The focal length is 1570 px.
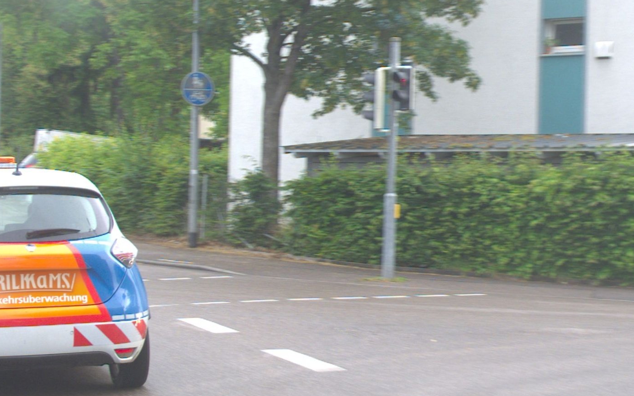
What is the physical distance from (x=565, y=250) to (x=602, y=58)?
7.73m

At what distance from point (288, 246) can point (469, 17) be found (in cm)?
671

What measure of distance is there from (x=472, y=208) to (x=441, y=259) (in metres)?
0.90

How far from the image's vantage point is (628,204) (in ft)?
74.8

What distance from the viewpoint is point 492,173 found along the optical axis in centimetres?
2385

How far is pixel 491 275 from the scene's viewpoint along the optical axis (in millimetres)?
23462

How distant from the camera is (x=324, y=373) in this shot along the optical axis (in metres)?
12.0

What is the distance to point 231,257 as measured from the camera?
1016 inches

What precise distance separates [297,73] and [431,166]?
15.1 feet

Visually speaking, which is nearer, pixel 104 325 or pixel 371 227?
pixel 104 325

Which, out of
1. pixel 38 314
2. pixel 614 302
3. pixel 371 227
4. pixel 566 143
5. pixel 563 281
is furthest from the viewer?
pixel 566 143

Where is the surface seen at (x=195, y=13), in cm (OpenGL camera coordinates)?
(-223, 337, -2880)

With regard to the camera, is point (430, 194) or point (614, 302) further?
point (430, 194)

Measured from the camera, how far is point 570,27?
101 ft

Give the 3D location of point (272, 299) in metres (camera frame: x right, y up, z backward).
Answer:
(-0.53, -1.22, -18.87)

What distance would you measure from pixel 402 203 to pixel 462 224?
5.91ft

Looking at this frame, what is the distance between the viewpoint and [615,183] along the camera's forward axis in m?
23.1

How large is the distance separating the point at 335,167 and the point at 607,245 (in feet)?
22.6

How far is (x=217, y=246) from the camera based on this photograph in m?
27.9

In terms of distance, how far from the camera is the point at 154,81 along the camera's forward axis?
54.9 metres

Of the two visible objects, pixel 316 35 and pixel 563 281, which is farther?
pixel 316 35

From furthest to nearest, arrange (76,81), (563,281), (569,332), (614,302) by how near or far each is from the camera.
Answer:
(76,81) → (563,281) → (614,302) → (569,332)

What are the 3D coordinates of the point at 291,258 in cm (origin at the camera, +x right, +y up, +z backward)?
(-41, -98, -2569)
